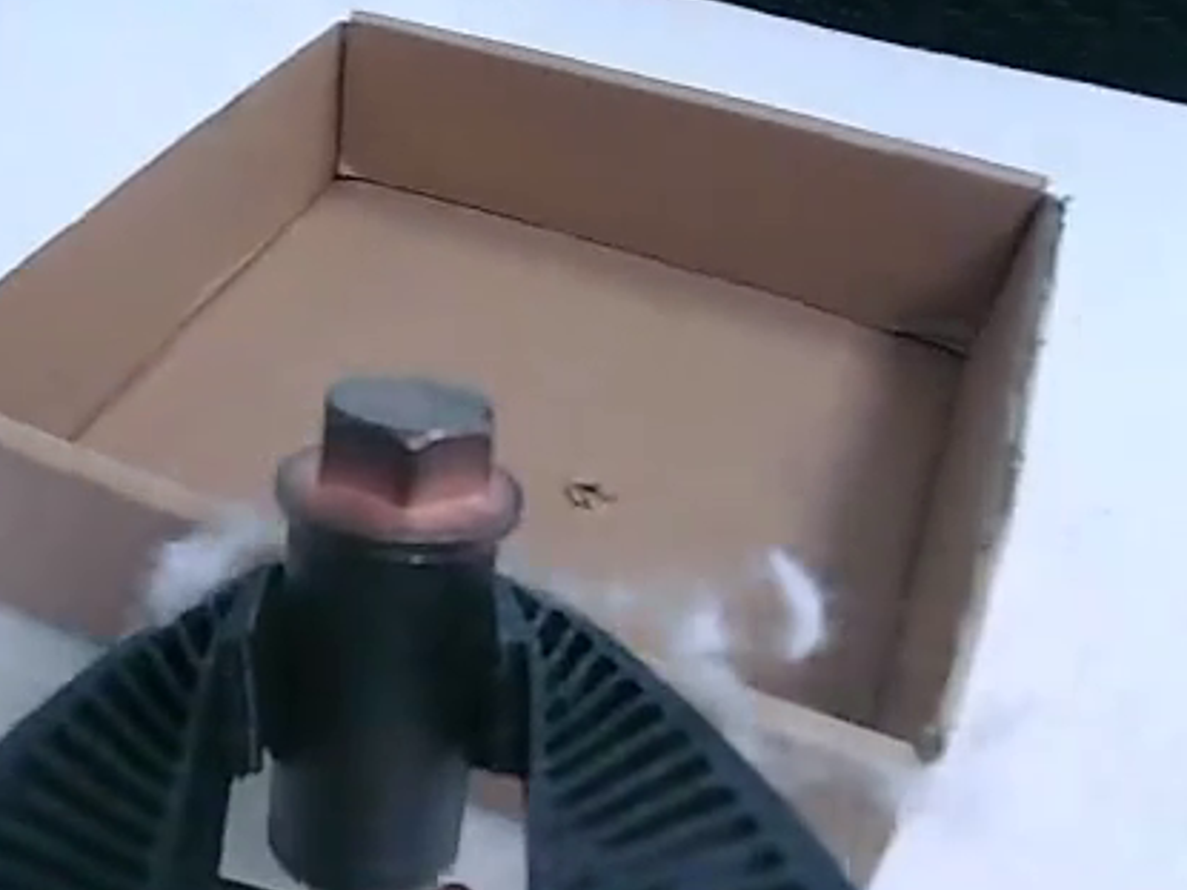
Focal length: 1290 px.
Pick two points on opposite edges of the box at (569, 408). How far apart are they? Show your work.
True size: about 15.8 cm
Edges: (47, 243), (999, 544)
Apparent size = sqrt((999 - 47)^2 + (544 - 243)^2) = 998 px
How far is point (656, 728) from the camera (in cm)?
10.3
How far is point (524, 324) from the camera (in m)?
0.273
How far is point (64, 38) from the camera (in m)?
0.379
